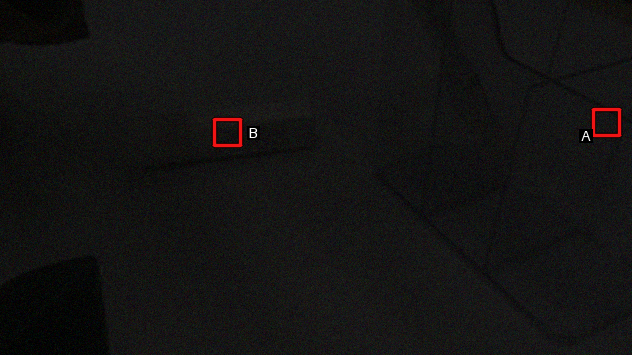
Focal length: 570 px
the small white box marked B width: 2.3 cm
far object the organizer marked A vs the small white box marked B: The small white box
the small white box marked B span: 8.7 cm
